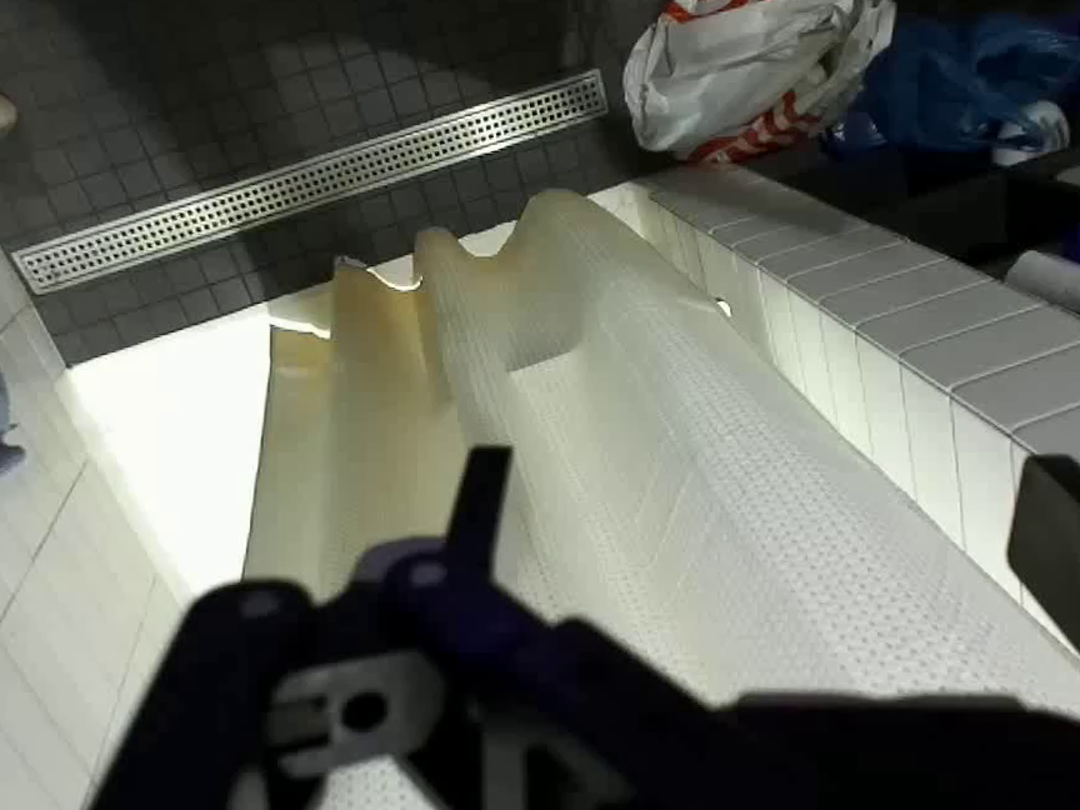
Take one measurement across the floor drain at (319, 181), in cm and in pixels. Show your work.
Actual size ≈ 89.5 cm
Edges: (21, 276), (604, 92)
Size in the image = √((604 - 21)² + (276 - 92)²) = 611 px
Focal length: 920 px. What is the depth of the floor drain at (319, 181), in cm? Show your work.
Depth = focal length · actual size / size in the image = 920 · 89.5 / 611 = 134.8 cm
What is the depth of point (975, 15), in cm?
141.2
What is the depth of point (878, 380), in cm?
80.9
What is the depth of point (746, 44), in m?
1.245
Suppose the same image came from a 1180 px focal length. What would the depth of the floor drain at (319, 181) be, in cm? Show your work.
Depth = focal length · actual size / size in the image = 1180 · 89.5 / 611 = 172.8 cm
